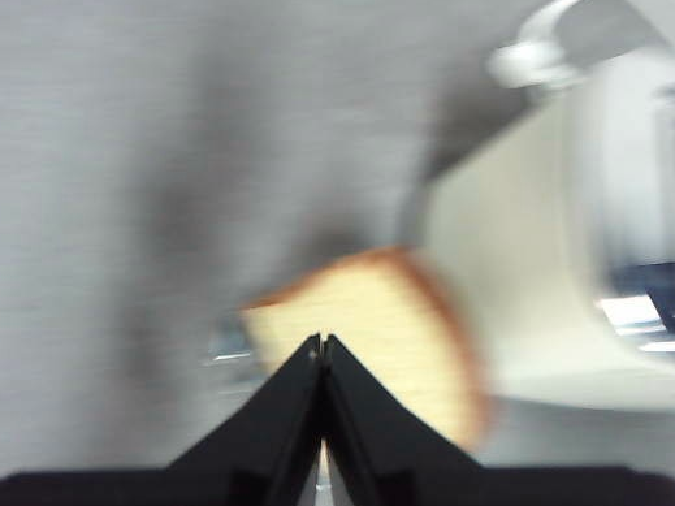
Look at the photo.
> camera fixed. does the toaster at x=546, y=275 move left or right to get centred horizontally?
Left
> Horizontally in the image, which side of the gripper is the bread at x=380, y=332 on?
Right
